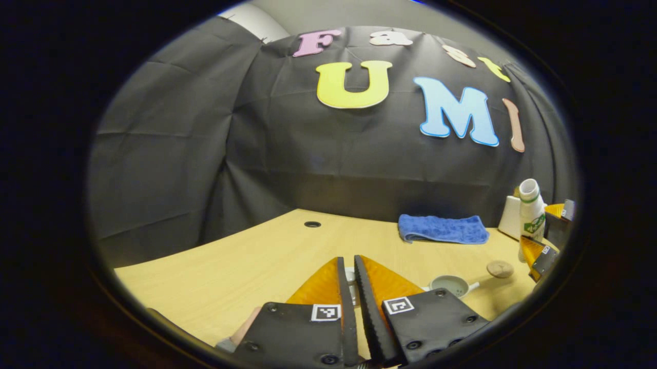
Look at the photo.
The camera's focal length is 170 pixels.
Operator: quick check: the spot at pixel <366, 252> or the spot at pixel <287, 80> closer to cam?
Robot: the spot at pixel <366, 252>
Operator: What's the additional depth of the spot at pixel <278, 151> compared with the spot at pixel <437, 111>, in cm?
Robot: approx. 22.2 cm
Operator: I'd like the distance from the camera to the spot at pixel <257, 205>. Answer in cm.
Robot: approx. 75.4 cm
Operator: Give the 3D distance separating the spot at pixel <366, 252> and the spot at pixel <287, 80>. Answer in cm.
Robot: approx. 92.8 cm
